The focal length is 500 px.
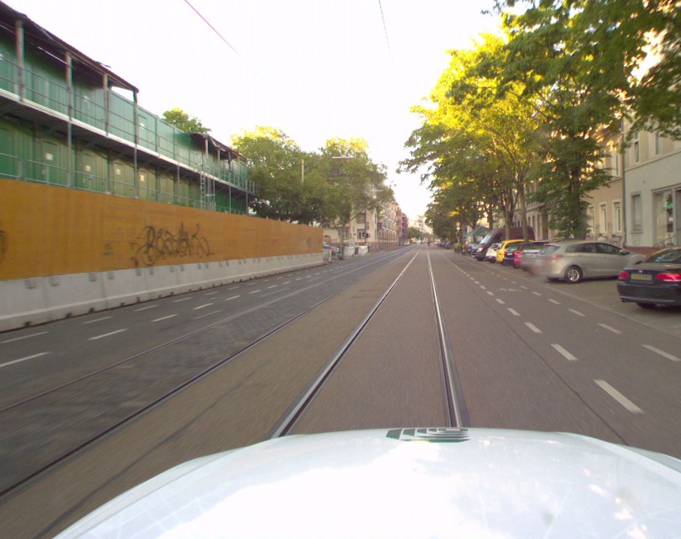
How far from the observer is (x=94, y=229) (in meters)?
13.9

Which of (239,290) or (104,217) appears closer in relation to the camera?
(104,217)

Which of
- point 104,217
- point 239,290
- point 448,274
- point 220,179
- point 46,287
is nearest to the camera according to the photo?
point 46,287

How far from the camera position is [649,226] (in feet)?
71.5

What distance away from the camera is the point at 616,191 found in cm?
2555

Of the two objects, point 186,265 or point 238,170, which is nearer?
point 186,265

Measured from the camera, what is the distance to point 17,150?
18.6 m

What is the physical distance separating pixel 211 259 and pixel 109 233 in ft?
21.5

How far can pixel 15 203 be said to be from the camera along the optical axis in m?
11.4

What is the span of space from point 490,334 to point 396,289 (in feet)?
27.3

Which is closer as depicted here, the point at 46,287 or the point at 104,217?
the point at 46,287

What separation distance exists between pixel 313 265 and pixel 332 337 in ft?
95.3

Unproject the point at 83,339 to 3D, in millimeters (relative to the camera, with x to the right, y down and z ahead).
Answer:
(-4407, 1184, 9809)

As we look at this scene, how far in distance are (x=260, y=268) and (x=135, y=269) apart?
428 inches

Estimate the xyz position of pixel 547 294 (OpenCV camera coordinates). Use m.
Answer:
(6.17, 0.74, 14.03)

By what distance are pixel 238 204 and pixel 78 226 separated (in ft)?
107

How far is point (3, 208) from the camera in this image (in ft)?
36.5

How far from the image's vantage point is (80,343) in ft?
30.7

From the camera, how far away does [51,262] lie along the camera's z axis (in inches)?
493

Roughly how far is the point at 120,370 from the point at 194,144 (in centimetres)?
3035

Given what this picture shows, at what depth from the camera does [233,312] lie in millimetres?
12433

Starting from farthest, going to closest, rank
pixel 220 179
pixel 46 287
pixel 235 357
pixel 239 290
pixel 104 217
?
pixel 220 179, pixel 239 290, pixel 104 217, pixel 46 287, pixel 235 357

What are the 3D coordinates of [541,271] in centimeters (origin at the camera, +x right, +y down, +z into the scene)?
(736, 11, 1718)
